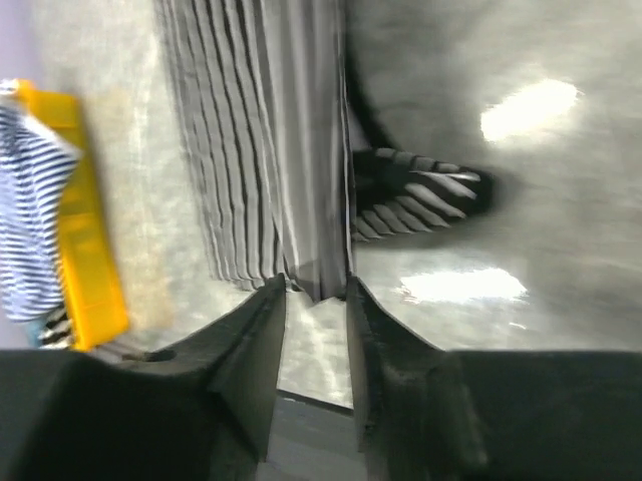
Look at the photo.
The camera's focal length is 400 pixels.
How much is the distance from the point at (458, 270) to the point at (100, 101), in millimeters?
About 454 mm apart.
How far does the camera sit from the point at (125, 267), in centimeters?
I'd say 48.7 cm.
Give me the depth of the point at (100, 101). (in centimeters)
The camera is 44.6 cm from the point at (100, 101).
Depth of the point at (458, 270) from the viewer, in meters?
It's about 0.171 m away.
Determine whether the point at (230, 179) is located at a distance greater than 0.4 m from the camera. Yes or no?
no
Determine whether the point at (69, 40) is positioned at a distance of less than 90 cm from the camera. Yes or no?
yes
